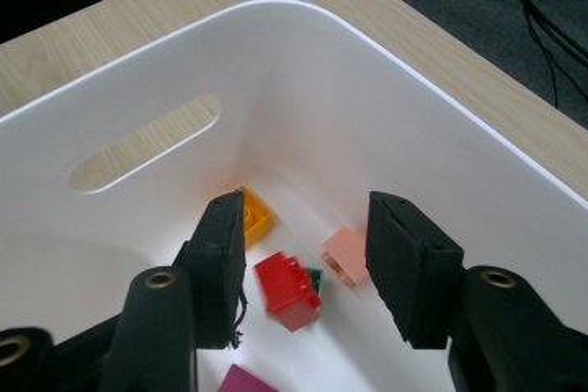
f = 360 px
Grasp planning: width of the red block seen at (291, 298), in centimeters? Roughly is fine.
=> Something like 3cm.
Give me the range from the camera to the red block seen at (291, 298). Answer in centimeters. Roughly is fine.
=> The depth is 19cm.
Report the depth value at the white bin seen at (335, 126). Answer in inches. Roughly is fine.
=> It's roughly 7in from the lens.
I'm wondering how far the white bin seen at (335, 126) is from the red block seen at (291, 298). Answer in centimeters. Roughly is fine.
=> Around 9cm.
